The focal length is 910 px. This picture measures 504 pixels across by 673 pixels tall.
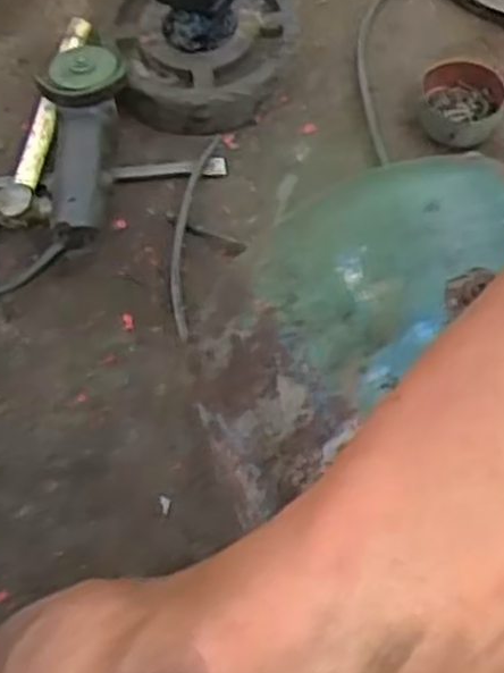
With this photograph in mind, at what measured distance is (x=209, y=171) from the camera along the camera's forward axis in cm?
115.2

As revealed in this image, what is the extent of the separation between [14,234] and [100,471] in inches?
12.44

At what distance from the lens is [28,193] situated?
111.2 cm

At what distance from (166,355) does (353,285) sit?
0.75 m

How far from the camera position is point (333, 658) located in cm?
15.0

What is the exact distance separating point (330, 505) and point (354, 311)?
134 mm

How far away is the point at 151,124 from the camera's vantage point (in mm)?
1144

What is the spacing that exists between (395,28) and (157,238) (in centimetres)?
47.5

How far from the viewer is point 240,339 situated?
12.37 inches

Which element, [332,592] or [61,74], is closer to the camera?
[332,592]

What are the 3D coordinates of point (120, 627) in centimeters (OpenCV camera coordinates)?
(-2.3, 5.2, 16.3)

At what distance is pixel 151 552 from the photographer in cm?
90.7

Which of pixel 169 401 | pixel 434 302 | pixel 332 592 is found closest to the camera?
pixel 332 592

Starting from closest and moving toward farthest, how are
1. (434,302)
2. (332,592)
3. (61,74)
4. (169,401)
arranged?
(332,592) < (434,302) < (169,401) < (61,74)

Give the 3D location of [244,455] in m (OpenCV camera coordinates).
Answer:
(-0.002, 0.042, 0.318)

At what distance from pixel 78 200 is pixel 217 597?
90.6cm

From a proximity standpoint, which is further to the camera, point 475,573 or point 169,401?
point 169,401

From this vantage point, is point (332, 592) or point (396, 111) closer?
point (332, 592)

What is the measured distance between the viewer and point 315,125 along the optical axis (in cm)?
117.5

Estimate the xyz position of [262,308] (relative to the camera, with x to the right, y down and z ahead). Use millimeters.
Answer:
(4, -10, 308)

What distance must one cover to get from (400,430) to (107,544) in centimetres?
78.5

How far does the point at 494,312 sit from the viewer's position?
0.18 meters

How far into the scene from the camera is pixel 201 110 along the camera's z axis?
1148mm
